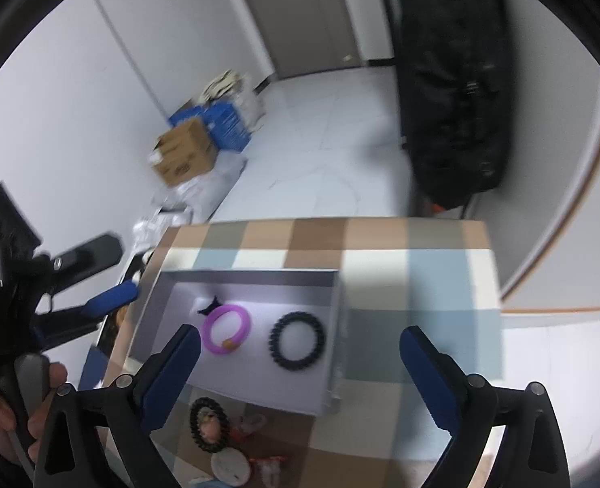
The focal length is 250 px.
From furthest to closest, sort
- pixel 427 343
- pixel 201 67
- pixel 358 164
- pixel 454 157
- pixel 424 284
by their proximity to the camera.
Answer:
1. pixel 201 67
2. pixel 358 164
3. pixel 454 157
4. pixel 424 284
5. pixel 427 343

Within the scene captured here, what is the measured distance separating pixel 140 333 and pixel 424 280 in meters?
0.27

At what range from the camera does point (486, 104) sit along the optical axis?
213 mm

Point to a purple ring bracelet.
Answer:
(228, 330)

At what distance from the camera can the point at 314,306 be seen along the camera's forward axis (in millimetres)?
218

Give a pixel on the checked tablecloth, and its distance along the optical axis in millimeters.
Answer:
(416,283), 205 millimeters

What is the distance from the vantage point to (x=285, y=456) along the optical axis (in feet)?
0.48

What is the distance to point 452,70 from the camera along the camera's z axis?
204 millimetres

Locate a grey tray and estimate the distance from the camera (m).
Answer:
[254, 277], 0.199 m

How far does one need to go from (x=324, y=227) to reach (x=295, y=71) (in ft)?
7.91

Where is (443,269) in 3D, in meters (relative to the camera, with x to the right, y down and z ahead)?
(0.133, 0.023, 0.203)

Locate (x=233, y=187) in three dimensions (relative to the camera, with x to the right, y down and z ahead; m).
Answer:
(-0.314, -0.268, 1.136)

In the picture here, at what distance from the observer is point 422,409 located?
14.1 cm

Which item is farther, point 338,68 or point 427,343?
point 338,68

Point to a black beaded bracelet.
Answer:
(297, 346)

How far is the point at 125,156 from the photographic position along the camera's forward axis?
0.89 metres

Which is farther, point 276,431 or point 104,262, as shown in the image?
point 276,431

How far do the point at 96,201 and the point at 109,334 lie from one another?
563mm

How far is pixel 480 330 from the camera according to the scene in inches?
6.24

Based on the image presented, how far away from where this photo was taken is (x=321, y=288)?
0.631 feet
